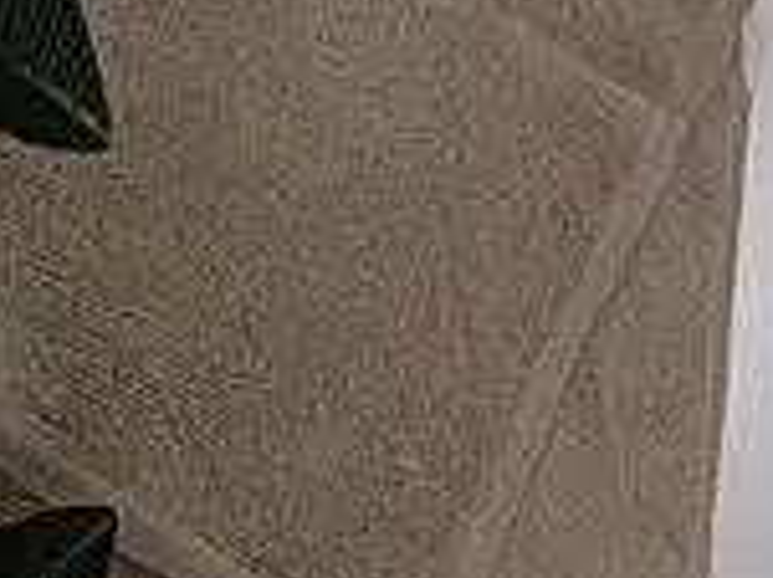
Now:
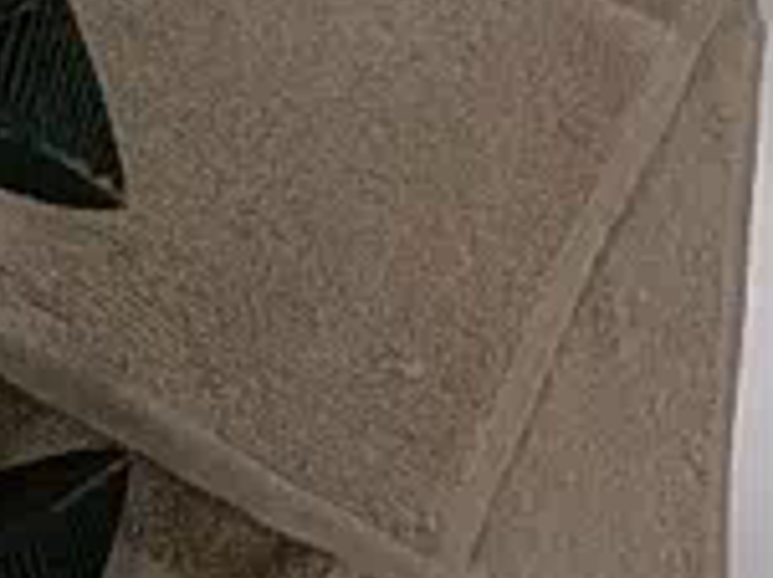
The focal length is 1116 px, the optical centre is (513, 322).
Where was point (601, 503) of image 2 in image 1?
out of view
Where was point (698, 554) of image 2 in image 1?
out of view
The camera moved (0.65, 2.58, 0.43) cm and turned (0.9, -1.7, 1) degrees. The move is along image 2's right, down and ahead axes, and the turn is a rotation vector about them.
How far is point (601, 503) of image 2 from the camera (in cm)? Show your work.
In image 1: out of view, so can't triangulate
Estimated depth ~ 27.1 cm
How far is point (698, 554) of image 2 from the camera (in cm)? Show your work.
In image 1: out of view, so can't triangulate
Estimated depth ~ 27.8 cm
